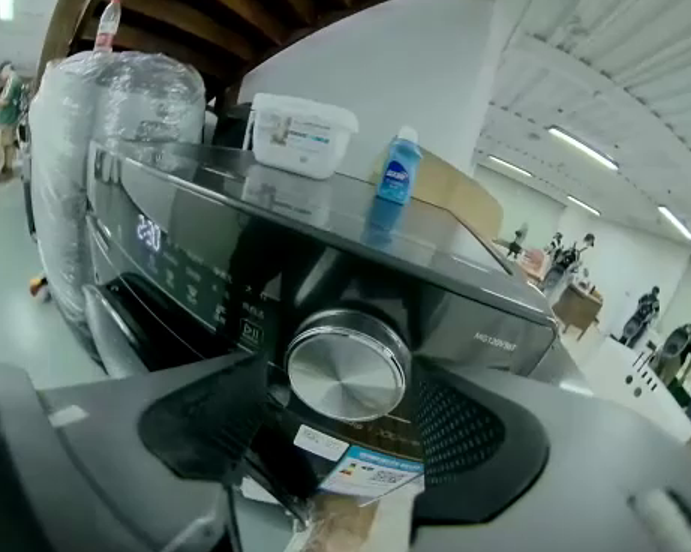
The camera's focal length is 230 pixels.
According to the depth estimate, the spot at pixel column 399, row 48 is 1005mm from the camera.
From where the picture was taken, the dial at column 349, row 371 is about 105mm away.
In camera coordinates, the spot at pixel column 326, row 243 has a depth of 106mm.
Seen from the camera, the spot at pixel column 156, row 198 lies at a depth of 130mm.
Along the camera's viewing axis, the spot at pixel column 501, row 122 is 3027mm out.
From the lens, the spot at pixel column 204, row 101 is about 591mm away.
